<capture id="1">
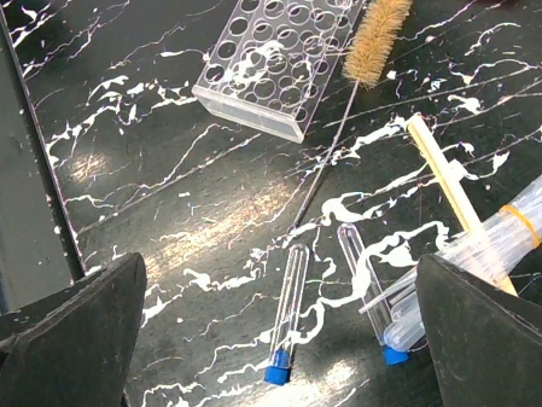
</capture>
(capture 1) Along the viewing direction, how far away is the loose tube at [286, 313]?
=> 29.7 centimeters
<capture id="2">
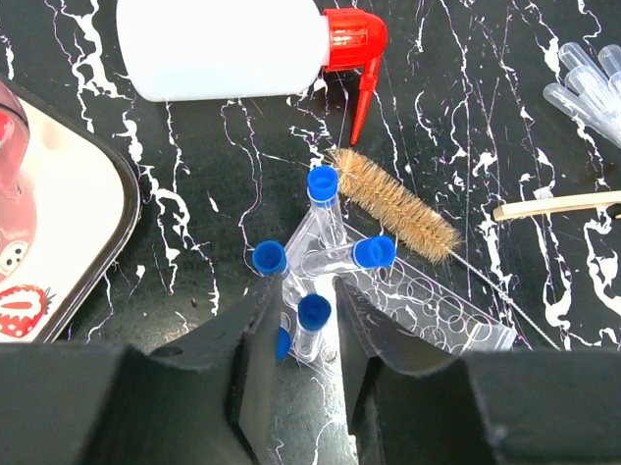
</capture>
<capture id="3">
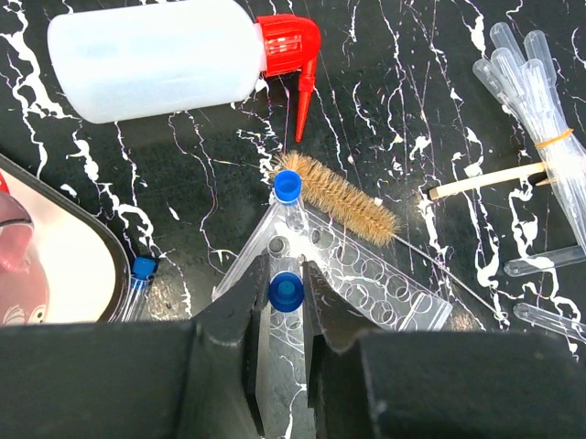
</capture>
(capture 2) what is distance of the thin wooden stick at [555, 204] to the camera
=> 24.6 centimeters
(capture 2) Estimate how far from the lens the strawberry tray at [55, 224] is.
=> 22.2 centimeters
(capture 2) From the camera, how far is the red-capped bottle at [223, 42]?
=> 20.6 centimeters
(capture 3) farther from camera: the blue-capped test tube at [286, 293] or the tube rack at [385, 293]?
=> the tube rack
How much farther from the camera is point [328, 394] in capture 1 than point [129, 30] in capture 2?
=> 8.2 centimeters
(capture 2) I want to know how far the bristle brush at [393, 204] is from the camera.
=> 23.0 centimeters
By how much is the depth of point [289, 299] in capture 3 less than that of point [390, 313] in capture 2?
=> 10.7 centimeters
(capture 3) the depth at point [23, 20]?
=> 23.2 centimeters
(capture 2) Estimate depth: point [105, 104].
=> 24.5 centimeters
